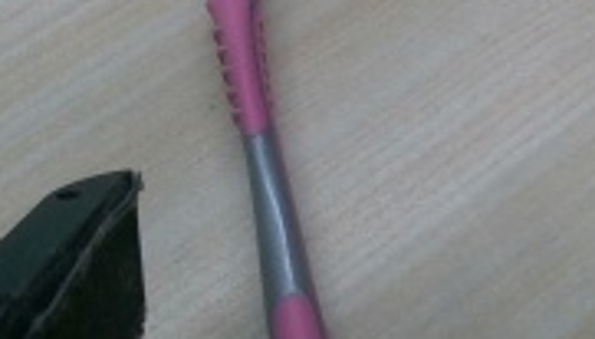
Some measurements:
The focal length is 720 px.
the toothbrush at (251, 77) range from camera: 0.142m
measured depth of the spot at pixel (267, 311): 0.127m
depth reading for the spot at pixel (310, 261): 0.133m
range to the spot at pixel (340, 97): 0.146m
